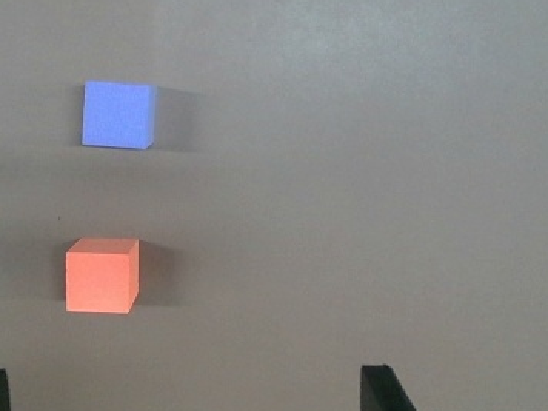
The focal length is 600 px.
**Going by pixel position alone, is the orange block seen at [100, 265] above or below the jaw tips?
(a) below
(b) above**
b

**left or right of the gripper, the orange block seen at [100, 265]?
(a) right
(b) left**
b

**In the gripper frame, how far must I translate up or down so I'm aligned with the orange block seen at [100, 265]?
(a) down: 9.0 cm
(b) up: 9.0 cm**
a

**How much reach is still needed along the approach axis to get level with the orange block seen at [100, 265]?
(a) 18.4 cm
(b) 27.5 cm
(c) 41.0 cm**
c

